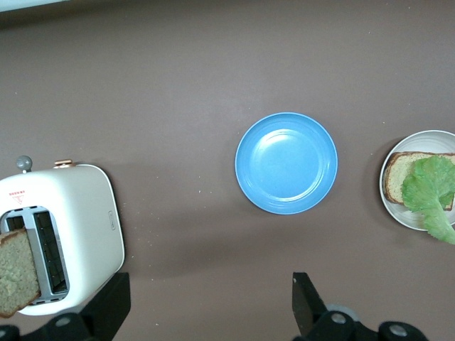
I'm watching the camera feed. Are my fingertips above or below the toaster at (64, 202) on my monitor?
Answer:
below
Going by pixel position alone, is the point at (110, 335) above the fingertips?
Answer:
no
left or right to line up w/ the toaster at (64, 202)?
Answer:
left
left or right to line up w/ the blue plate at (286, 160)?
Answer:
right
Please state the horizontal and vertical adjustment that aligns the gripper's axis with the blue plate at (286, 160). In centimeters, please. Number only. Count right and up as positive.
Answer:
12.3, 5.5
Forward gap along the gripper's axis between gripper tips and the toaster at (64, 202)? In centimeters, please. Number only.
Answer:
24.3
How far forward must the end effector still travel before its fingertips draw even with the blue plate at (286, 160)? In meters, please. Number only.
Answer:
0.390
